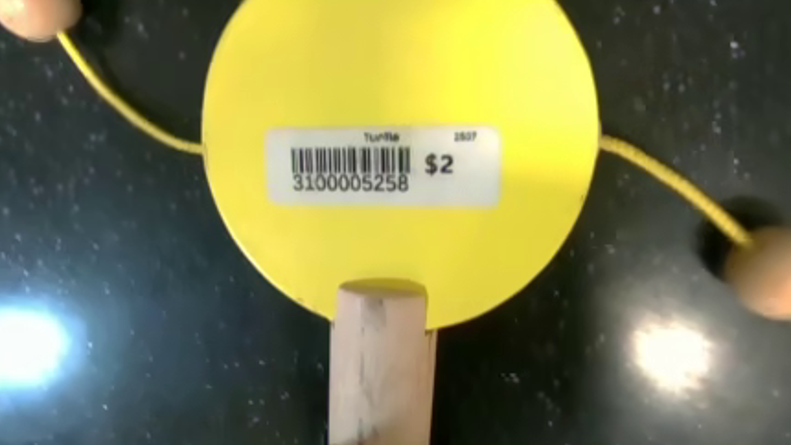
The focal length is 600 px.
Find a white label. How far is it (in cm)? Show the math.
Position in the image: (370, 166)
Endpoints: (267, 167), (499, 167)
Size in the image = 499 - 267 = 232 px
Real size ≈ 3.2 cm
Distance from the camera = focal length · real size / size in the image = 600 · 3.2 / 232 = 8.3 cm
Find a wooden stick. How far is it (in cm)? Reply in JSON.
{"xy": [383, 341], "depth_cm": 8.3}
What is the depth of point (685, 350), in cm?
9.6
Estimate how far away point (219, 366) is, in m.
0.107
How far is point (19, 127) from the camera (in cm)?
9.8
